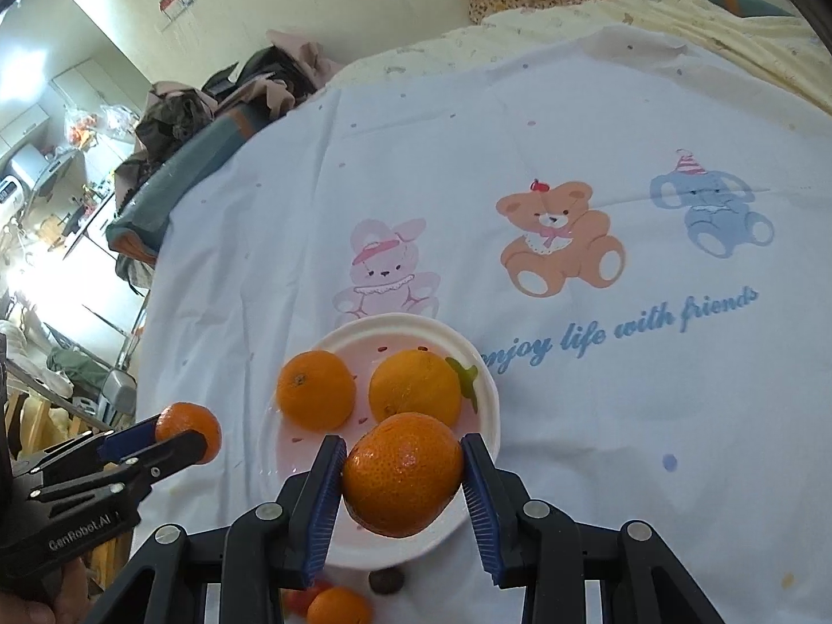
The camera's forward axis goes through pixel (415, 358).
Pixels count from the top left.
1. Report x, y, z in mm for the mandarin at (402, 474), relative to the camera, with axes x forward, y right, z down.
(97, 0, 34)
